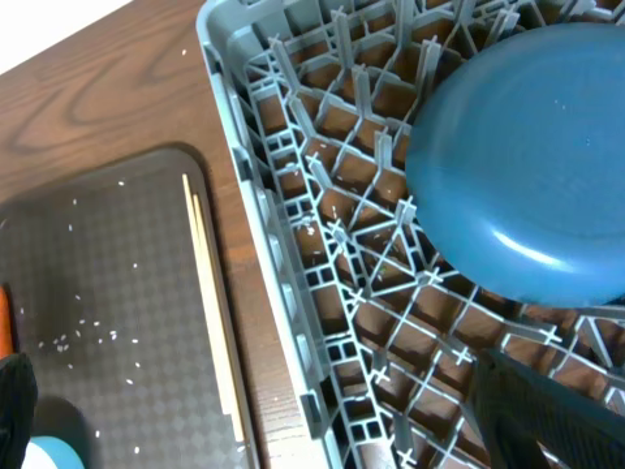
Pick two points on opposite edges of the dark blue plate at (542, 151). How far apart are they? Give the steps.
Real size ≈ 18.1 cm
Opposite edges: (541, 29), (541, 304)
Size in the image = 304 − 29 = 275 px
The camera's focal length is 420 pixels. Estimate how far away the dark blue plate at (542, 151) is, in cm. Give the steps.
Depth = focal length × real size ÷ size in the image = 420 × 18.1 ÷ 275 = 27.6 cm
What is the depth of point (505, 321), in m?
0.328
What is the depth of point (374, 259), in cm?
37.5
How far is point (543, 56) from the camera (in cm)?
26.9
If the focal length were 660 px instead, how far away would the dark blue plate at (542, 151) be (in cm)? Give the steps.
Depth = focal length × real size ÷ size in the image = 660 × 18.1 ÷ 275 = 43.4 cm
